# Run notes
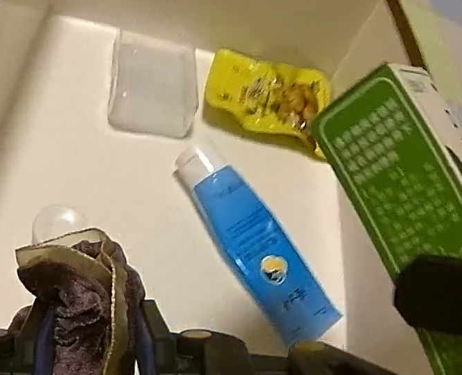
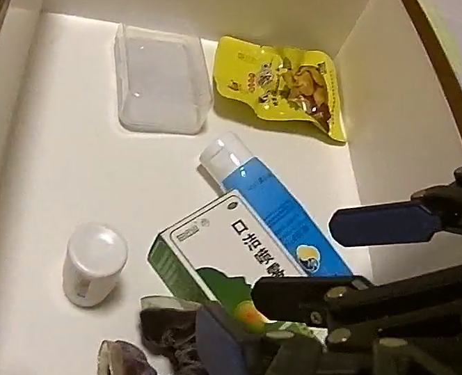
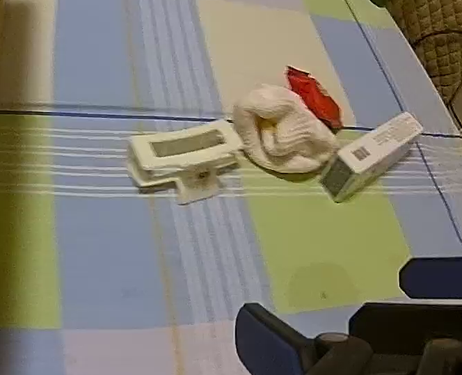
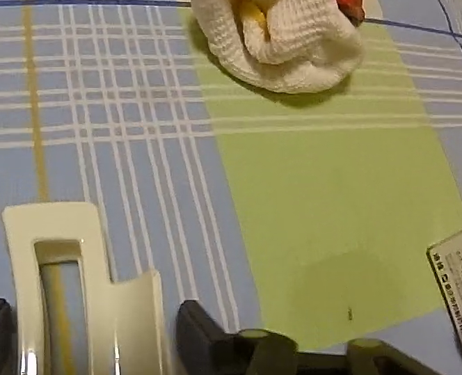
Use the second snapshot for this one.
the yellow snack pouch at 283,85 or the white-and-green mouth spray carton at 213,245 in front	The white-and-green mouth spray carton
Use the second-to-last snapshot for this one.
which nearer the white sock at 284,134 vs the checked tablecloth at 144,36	The white sock
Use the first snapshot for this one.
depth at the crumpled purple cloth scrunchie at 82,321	13.3cm
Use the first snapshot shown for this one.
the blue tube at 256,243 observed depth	30.4cm
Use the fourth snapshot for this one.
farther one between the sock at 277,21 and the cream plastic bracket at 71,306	The sock
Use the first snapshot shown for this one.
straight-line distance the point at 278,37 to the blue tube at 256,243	17.1cm
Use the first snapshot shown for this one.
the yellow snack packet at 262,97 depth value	37.7cm
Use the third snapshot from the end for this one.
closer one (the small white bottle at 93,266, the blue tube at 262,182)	The small white bottle
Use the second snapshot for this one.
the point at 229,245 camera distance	26.6cm
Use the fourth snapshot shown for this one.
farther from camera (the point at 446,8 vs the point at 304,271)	The point at 446,8
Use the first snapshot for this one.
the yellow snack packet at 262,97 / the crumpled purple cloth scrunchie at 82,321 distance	27.2cm
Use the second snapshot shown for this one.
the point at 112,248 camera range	22.3cm
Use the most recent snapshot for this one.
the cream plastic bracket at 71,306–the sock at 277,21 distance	14.0cm
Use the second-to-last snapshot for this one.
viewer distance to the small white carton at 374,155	42.3cm
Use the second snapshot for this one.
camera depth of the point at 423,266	28.1cm
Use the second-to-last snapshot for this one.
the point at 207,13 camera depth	51.5cm
